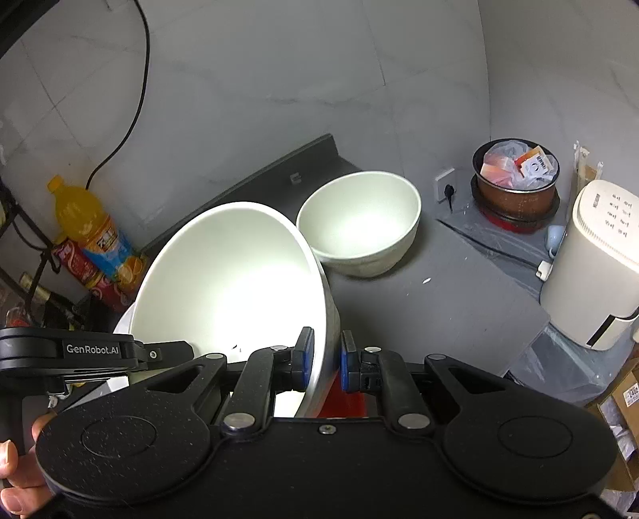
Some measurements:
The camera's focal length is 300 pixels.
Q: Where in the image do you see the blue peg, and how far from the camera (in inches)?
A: I can't answer that: there isn't a blue peg in the photo.
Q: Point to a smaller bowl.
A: <360, 224>
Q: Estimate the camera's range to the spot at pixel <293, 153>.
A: approx. 21.2 inches
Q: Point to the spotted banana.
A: I can't spot any spotted banana.
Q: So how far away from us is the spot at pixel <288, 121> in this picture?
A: approx. 19.7 inches
